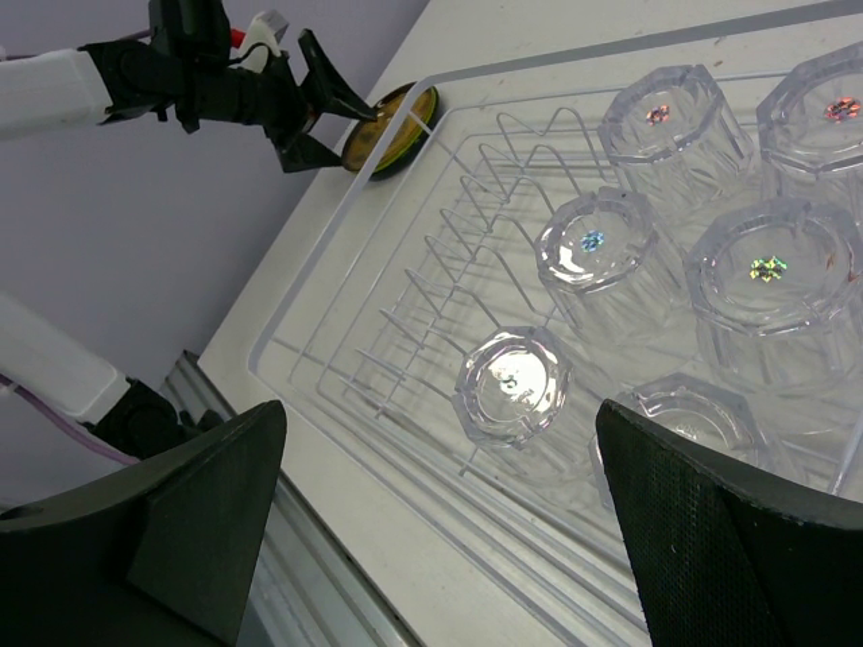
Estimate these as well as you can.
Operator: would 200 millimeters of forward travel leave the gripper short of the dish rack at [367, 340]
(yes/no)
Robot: Yes
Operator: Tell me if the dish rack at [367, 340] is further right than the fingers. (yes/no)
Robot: No
